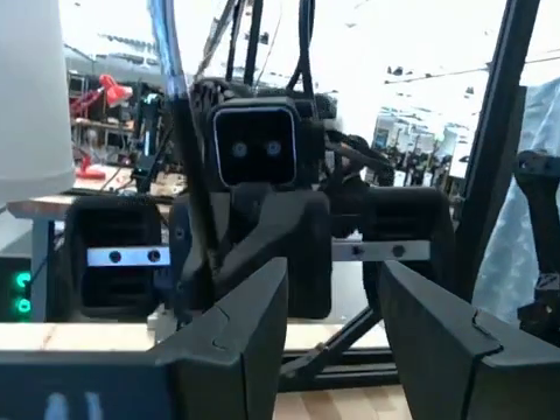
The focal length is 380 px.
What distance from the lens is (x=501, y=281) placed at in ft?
7.369

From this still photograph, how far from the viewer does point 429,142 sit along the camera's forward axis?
16.836ft

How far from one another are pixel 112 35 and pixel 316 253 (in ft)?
17.701

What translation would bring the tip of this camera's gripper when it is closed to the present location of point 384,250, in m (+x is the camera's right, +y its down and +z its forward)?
(0.034, 0.000, 0.078)

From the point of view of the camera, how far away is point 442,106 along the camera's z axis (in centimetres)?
503.1

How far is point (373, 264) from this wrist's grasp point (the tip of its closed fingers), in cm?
8.9

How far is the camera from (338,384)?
541 millimetres

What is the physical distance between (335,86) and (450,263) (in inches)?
203.97

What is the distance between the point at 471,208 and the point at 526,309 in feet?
0.978

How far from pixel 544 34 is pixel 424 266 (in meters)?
4.585

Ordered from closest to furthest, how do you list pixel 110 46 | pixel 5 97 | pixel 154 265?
pixel 154 265, pixel 5 97, pixel 110 46

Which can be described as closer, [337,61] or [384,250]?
[384,250]

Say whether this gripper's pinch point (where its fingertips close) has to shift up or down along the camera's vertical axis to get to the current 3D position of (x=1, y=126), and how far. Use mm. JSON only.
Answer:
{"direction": "up", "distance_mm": 72}

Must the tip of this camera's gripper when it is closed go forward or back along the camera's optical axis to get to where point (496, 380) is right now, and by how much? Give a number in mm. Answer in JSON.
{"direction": "back", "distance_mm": 56}

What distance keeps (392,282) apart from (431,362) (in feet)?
0.077

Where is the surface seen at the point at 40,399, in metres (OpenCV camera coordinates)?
(-0.022, 0.018, 0.037)

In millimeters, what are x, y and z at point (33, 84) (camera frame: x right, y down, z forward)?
(-171, -87, 274)

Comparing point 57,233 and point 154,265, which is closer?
point 154,265

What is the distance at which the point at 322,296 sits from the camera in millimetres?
170

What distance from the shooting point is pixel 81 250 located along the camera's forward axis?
0.647 ft

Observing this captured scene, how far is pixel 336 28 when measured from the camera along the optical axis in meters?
4.852

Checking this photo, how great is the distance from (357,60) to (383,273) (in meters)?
5.312

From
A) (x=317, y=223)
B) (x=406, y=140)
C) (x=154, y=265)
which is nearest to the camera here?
(x=317, y=223)

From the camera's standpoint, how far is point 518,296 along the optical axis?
212.4 centimetres

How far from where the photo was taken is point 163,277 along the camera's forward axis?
20.1cm

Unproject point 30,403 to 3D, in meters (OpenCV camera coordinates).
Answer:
(-0.023, 0.018, 0.037)
